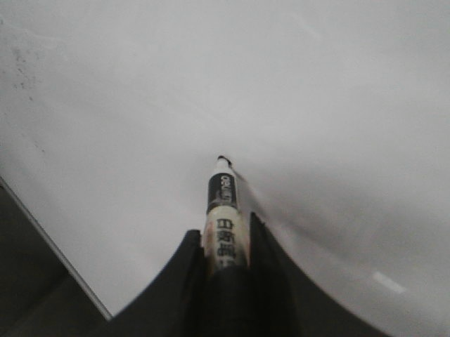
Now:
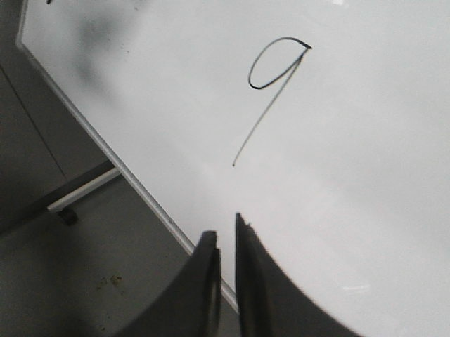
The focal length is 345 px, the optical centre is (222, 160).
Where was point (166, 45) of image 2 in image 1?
[73, 146]
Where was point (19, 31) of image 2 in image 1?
out of view
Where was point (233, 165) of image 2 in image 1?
hidden
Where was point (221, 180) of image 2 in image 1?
hidden
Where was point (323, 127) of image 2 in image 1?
hidden
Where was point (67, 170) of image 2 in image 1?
hidden
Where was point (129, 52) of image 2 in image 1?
[44, 151]
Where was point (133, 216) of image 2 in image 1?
hidden
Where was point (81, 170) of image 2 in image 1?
hidden
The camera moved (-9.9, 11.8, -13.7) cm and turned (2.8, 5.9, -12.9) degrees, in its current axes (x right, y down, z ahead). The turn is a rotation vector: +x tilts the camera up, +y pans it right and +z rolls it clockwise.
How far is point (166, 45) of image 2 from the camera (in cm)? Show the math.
Same point in image 1: (73, 146)
Lens distortion: small
Corrected for the turn = (73, 146) rotated by (-2.8, -5.9, 12.9) degrees = (35, 124)
Disparity in x = 35 - 166 = -131 px
Pixels from centre = 35 - 222 = -187 px
Depth = (focal length * move right - pixels from centre * move ahead) / disparity = (345 * (-9.9) - (-187) * (-13.7)) / (-131) = (-3415.5 - 2561.9) / (-131) = -5977.4 / (-131) = 45.6 cm
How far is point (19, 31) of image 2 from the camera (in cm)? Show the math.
Same point in image 1: out of view, so can't triangulate
Estimated depth ≈ 76.1 cm
